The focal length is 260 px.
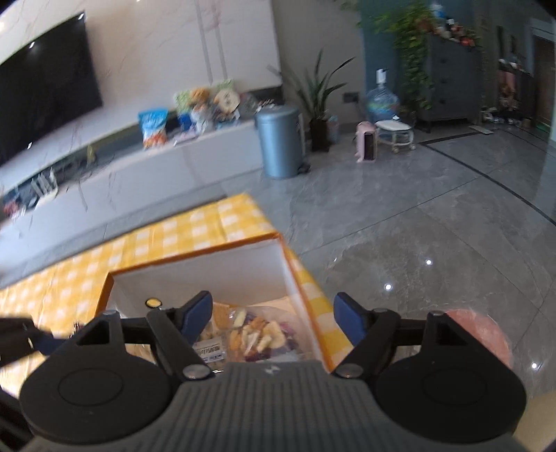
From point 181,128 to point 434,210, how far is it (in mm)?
1563

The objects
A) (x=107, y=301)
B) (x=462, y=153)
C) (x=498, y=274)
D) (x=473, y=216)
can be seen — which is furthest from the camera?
(x=462, y=153)

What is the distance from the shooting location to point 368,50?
5.352 feet

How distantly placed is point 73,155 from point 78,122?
9.09 inches

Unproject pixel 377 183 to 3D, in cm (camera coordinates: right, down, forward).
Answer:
(56.8, -28.2, 135.3)

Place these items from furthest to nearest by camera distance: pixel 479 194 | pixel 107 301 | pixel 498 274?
pixel 479 194 > pixel 498 274 > pixel 107 301

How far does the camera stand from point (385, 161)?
1.550 meters

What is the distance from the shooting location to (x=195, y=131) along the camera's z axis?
4.922ft

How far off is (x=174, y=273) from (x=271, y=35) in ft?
5.850

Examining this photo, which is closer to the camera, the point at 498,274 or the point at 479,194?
the point at 498,274

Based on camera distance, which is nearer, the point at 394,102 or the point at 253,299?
the point at 253,299

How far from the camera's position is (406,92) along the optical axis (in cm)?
187.1

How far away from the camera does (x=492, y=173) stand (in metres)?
1.353

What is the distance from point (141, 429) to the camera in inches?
1.39

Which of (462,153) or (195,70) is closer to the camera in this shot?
(195,70)

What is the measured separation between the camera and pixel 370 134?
1430 mm

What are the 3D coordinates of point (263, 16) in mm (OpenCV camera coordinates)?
(-79, -1458, 1285)

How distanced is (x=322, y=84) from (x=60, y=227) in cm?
195.1

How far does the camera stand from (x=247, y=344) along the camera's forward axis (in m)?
0.234

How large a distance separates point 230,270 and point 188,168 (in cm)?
133.9

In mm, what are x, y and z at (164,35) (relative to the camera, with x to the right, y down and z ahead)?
(-682, -1226, 1143)

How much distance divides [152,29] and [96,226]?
1.300m

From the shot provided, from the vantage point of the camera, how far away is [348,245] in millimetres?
1003
